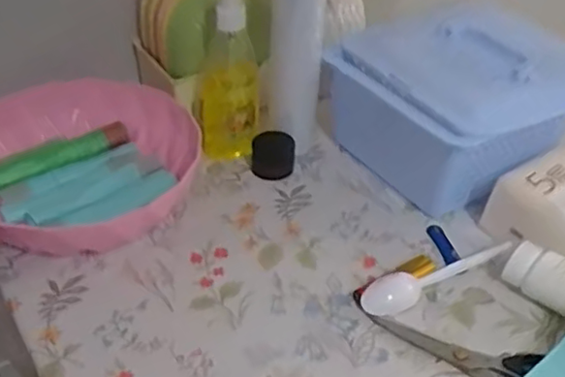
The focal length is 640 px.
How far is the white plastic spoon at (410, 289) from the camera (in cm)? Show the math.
Edges: (360, 296), (512, 245)
Real size across the line of sight ≈ 13.9 cm
Size in pixels = √((512 - 360)² + (296 - 245)²) = 160 px
Distance from the camera = focal length · real size / size in pixels = 640 · 13.9 / 160 = 55.6 cm
